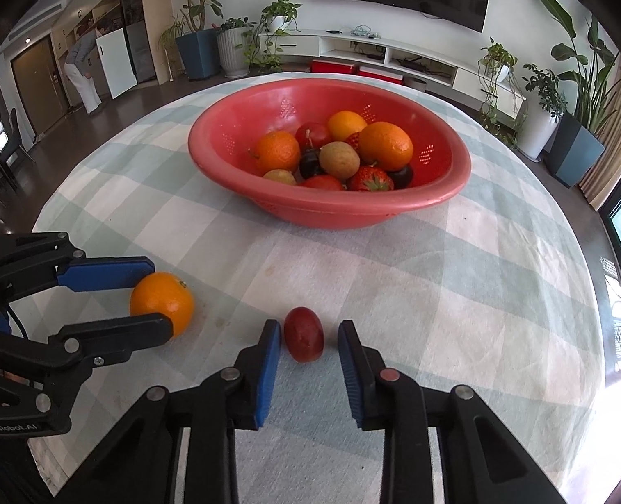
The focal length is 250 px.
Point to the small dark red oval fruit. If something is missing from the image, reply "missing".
<304, 334>
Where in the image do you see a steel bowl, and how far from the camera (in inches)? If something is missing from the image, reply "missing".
missing
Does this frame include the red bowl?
Yes
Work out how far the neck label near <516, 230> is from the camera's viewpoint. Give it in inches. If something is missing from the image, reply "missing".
missing
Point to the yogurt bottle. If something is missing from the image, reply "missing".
missing
